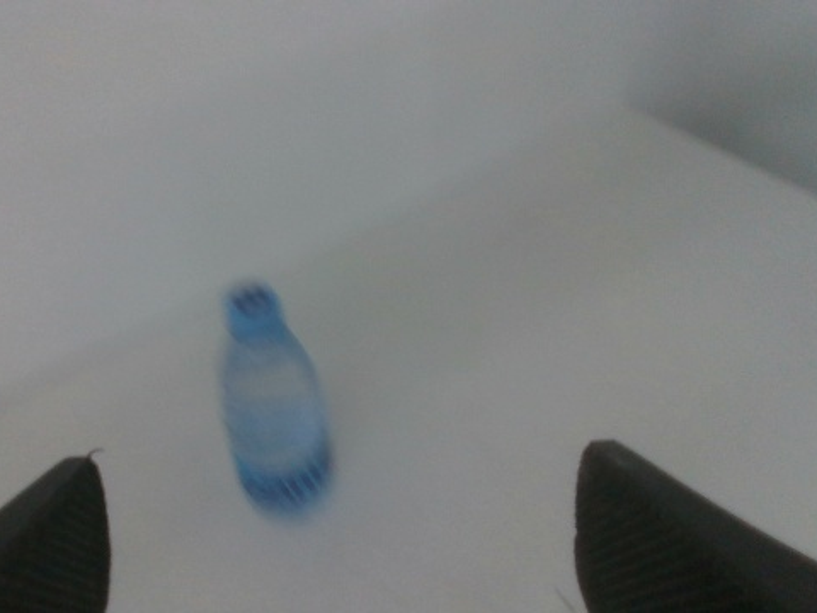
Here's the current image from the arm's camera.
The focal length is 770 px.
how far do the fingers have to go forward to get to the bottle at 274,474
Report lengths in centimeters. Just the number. 28.9
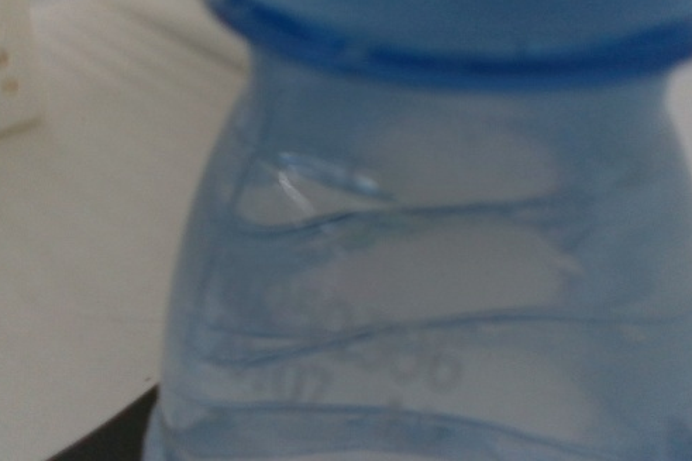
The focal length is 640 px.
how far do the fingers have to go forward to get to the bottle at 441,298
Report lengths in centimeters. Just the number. 13.7
